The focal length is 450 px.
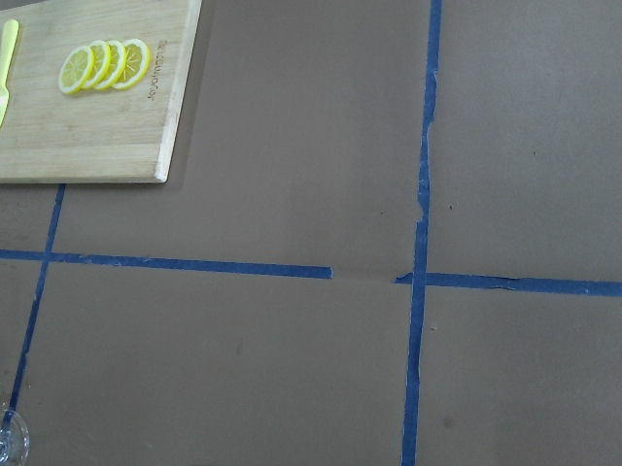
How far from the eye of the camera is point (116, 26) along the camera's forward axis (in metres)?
0.513

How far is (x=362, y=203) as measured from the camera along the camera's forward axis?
0.382 meters

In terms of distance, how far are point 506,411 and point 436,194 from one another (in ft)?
0.546

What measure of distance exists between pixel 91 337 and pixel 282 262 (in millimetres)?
212

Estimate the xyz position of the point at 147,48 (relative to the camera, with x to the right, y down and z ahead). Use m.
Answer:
(-0.178, -0.198, 0.483)

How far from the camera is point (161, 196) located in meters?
0.455

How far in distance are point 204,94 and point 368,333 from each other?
0.968 ft

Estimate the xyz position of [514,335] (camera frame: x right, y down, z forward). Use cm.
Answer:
(14.4, 7.4, 32.0)

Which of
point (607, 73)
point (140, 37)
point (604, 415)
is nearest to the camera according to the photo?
point (604, 415)

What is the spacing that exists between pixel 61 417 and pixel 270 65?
401mm

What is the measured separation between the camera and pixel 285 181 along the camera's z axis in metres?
0.412

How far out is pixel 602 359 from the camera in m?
0.300

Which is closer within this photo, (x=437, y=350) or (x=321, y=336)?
(x=437, y=350)

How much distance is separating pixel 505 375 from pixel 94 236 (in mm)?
408

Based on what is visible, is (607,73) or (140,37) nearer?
(607,73)

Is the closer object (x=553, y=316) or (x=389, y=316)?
(x=553, y=316)

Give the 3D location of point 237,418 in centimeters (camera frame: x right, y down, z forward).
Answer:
(-6.2, 15.7, 37.5)

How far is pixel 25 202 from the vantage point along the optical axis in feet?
1.703

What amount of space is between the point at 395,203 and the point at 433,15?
0.177m

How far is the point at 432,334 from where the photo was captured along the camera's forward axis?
1.111 ft

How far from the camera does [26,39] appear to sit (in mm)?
564

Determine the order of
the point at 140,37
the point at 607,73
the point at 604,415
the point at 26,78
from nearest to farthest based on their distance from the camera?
the point at 604,415, the point at 607,73, the point at 140,37, the point at 26,78

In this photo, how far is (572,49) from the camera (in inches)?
13.89
